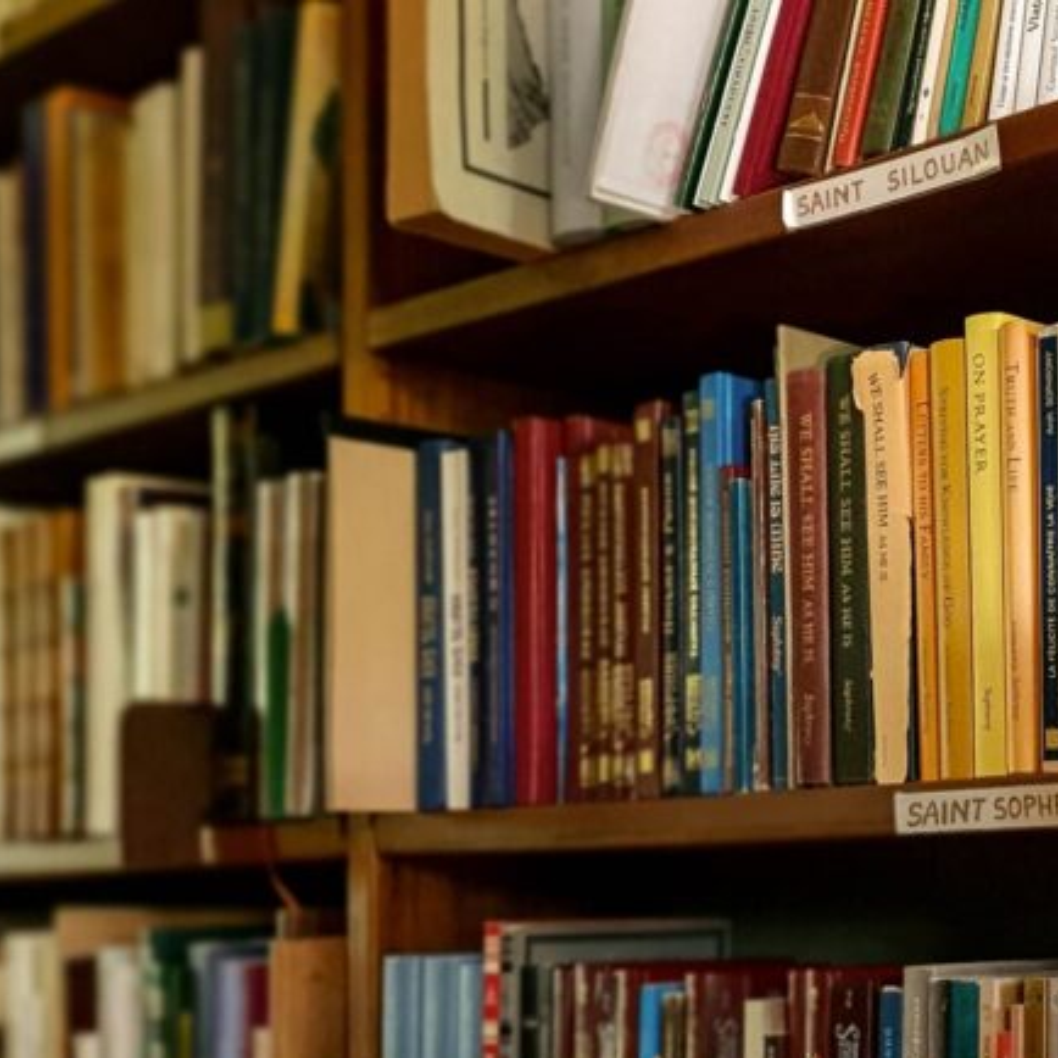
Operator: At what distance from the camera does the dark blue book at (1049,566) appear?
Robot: 1.54 m
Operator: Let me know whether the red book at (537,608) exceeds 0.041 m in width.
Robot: no
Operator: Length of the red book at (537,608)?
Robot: 0.21 m
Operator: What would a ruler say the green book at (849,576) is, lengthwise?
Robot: 0.21 m
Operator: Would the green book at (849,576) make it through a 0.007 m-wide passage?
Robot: no
